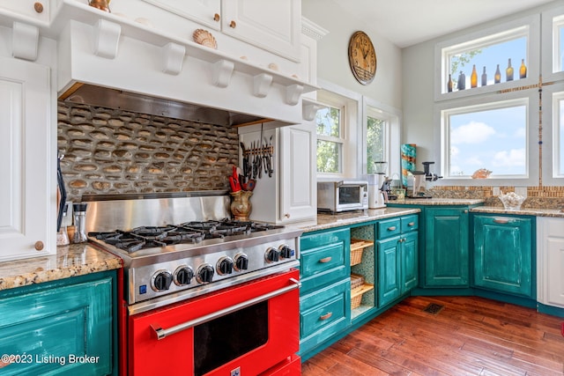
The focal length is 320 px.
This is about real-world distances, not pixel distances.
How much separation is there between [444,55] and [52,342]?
15.4 ft

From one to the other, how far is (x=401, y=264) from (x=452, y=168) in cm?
179

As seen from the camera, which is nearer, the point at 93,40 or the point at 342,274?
the point at 93,40

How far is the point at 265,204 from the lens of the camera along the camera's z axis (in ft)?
7.14

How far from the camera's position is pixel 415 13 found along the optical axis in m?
3.46

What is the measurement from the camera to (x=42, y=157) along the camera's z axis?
128cm

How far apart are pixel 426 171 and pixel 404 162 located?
1.01 feet

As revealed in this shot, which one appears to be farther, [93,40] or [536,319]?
[536,319]

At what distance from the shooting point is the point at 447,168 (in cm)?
408

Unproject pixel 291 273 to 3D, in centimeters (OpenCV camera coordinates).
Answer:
(5, 48, 178)

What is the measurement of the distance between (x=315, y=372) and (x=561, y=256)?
94.7 inches

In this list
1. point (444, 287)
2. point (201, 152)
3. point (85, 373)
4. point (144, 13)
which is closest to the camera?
point (85, 373)

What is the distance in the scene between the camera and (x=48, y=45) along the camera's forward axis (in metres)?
1.31

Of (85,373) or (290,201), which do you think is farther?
(290,201)

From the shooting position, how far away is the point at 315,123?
7.82 feet

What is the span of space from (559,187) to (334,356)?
2906 millimetres

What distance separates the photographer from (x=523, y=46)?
3.54 m

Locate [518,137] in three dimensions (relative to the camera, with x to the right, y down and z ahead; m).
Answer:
(2.65, -0.56, 3.57)

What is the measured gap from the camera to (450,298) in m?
3.26

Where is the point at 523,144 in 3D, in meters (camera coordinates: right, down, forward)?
(2.67, -0.48, 3.53)

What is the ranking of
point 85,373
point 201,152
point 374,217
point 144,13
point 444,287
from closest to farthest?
point 85,373, point 144,13, point 201,152, point 374,217, point 444,287

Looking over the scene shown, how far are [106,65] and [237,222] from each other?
3.60 feet

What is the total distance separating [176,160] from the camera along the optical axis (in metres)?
1.97
